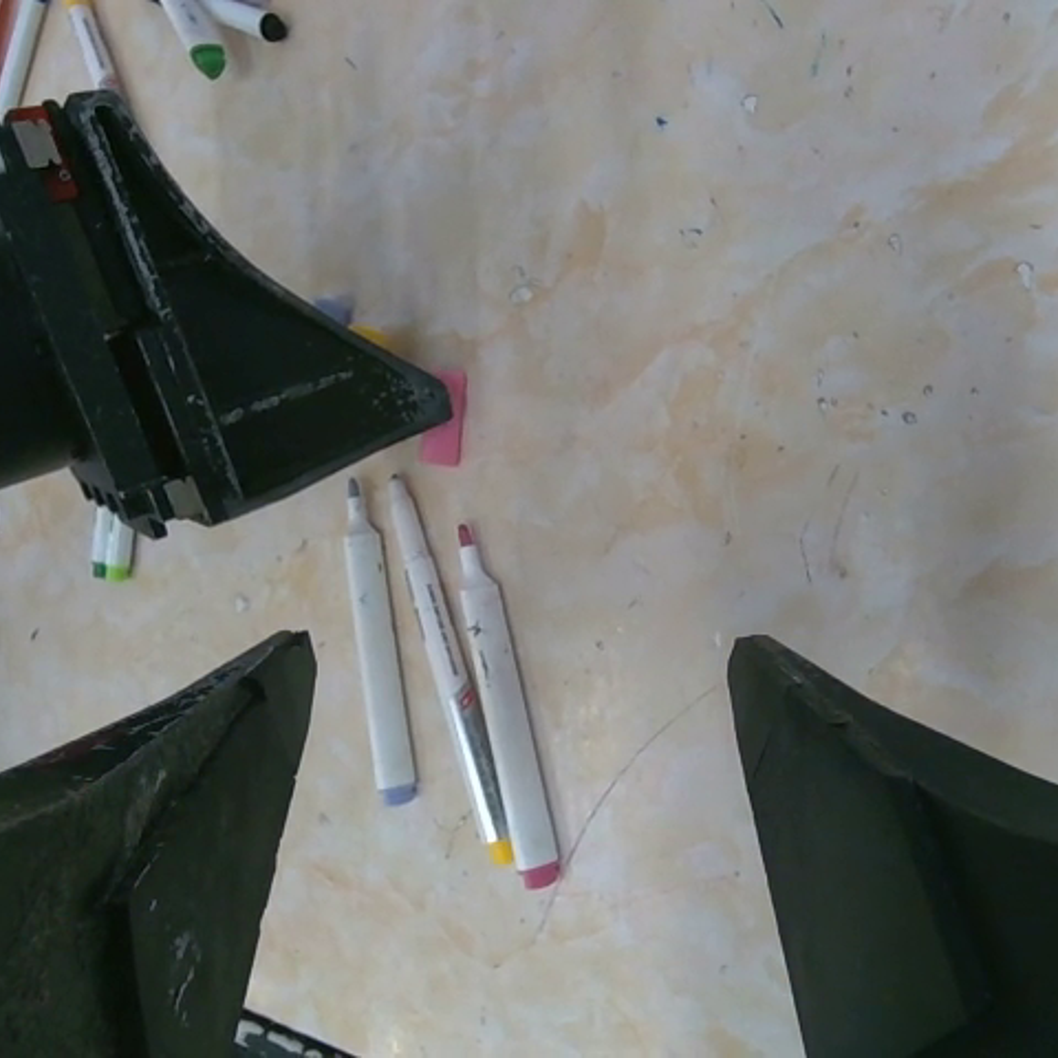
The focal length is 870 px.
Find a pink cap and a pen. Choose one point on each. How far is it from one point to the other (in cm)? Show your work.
Pink cap: at (543, 876), depth ≈ 25.7 cm
Pen: at (430, 607), depth ≈ 27.9 cm
Difference across the image ≈ 8.7 cm
Depth difference = 27.9 − 25.7 = 2.2 cm
Distance = √(difference across the image² + depth difference²) = √(8.7² + 2.2²) = 9.0 cm
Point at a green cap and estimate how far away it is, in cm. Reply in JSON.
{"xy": [206, 56], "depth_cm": 32.4}
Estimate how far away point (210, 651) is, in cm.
35.6
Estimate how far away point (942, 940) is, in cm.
7.5
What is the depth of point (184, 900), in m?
0.095
